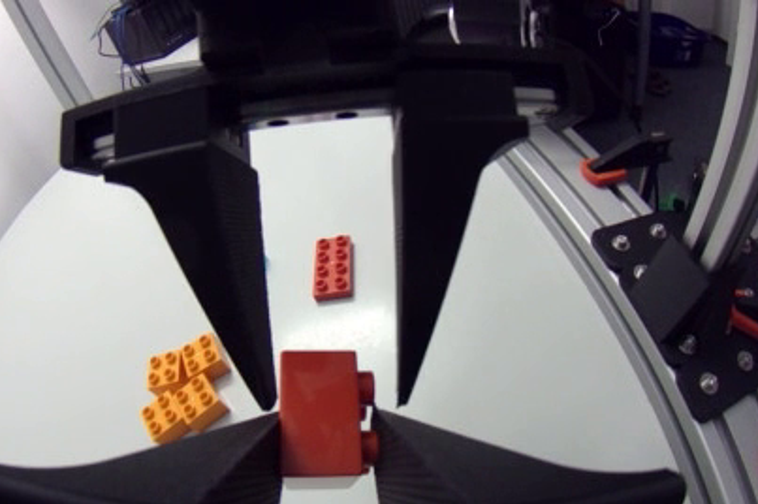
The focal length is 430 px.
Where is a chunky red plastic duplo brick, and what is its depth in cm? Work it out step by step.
Position in the image: (318, 393)
Edge pixels: (328, 350), (328, 476)
Apparent size = 476 - 350 = 126 px
Real size ≈ 3.6 cm
Depth = focal length · real size / apparent size = 430 · 3.6 / 126 = 12.3 cm
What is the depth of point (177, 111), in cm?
9.6
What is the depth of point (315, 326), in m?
0.34
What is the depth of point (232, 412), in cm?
31.2
